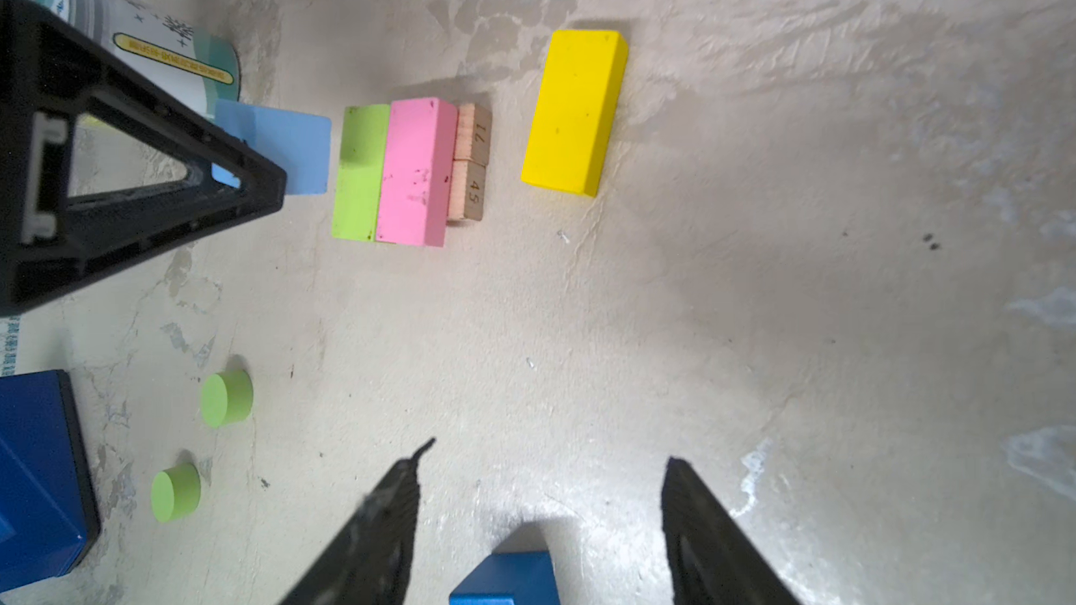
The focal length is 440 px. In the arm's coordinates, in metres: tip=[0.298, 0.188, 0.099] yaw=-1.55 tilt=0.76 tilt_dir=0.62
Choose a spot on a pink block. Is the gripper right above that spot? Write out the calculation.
Pink block: pixel (415, 160)
Spot straight below the gripper: (640, 409)
Gap right in the picture: about -0.087 m
Gap up in the picture: about 0.097 m
Picture right, in the arm's axes = (cos(yaw), sin(yaw)) = (cos(-1.55), sin(-1.55)) = (0.021, -1.000)
Picture up, in the arm's axes = (-sin(yaw), cos(yaw)) = (1.000, 0.021)
Move = gap right * picture right + gap up * picture up = -0.087 * (0.021, -1.000) + 0.097 * (1.000, 0.021) = (0.095, 0.089) m
Target = tip + move = (0.298, 0.188) + (0.095, 0.089) = (0.393, 0.277) m
Distance to move = sqrt(0.095^2 + 0.089^2) = 0.130 m
Lined up (within 0.02 m)? 0.130 >= 0.02, so no
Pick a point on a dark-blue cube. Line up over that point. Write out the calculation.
Dark-blue cube: pixel (506, 602)
Spot straight below the gripper: (640, 409)
Gap right in the picture: about -0.042 m
Gap up in the picture: about -0.059 m
Picture right, in the arm's axes = (cos(yaw), sin(yaw)) = (cos(-1.55), sin(-1.55)) = (0.021, -1.000)
Picture up, in the arm's axes = (-sin(yaw), cos(yaw)) = (1.000, 0.021)
Move = gap right * picture right + gap up * picture up = -0.042 * (0.021, -1.000) + (-0.059) * (1.000, 0.021) = (-0.060, 0.041) m
Target = tip + move = (0.298, 0.188) + (-0.060, 0.041) = (0.238, 0.229) m
Distance to move = sqrt((-0.060)^2 + 0.041^2) = 0.073 m
Lined up before the move (within 0.02 m)? 0.073 >= 0.02, so no
